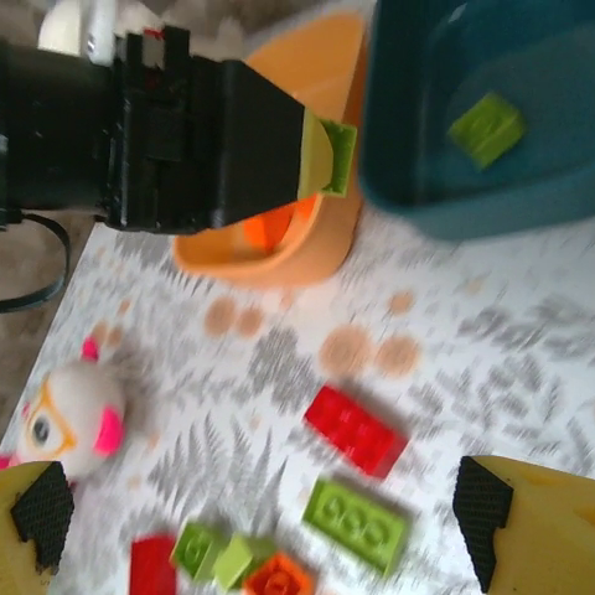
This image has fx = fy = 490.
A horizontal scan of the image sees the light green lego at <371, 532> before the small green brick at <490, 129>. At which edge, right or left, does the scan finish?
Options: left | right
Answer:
right
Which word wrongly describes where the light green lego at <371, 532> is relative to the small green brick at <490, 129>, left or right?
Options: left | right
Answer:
right
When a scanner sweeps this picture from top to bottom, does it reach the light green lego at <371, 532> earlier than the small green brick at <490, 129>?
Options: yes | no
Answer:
no
